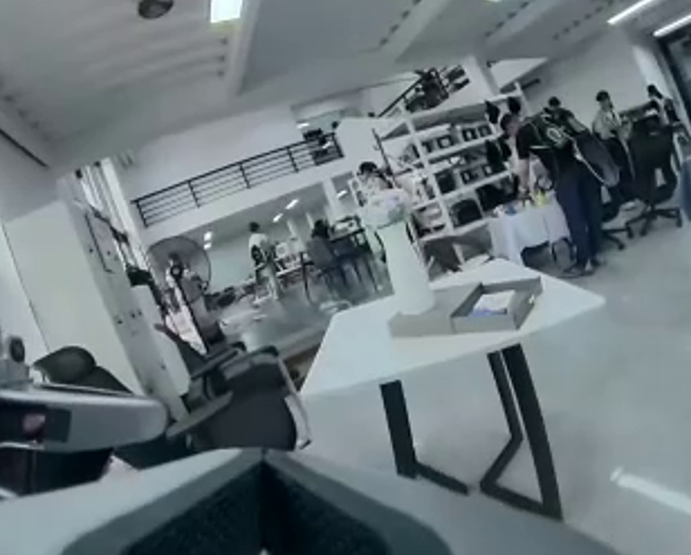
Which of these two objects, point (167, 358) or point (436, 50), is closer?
point (167, 358)

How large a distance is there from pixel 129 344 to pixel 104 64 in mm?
2073

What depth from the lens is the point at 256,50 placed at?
2751 mm

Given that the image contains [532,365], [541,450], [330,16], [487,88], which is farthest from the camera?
[487,88]

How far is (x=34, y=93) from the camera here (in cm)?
166.1

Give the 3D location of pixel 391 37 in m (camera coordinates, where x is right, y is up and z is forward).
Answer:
(0.615, 2.719, 3.483)

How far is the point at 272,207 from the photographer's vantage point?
466.2 centimetres

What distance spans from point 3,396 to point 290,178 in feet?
15.884

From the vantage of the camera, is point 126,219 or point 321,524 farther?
point 126,219

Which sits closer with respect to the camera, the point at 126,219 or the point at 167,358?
the point at 167,358

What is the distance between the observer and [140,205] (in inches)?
157.16

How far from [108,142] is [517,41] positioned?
221.43 inches

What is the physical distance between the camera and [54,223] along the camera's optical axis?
145.7 cm

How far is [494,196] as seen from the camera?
4.827m

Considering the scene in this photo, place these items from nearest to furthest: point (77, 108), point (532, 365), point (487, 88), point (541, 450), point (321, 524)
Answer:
point (321, 524), point (541, 450), point (532, 365), point (77, 108), point (487, 88)

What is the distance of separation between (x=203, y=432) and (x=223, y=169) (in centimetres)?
420.5

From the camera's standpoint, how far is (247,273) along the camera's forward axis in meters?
4.748

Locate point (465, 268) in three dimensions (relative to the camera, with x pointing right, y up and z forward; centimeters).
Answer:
(104.8, 8.0, 296.7)

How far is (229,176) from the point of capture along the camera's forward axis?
4.417 m

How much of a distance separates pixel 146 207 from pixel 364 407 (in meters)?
3.792

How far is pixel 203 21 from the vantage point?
2.039m

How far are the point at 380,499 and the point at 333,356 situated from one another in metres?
0.900

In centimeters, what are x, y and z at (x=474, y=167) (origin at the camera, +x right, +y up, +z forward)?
(151.3, 125.9, 384.6)
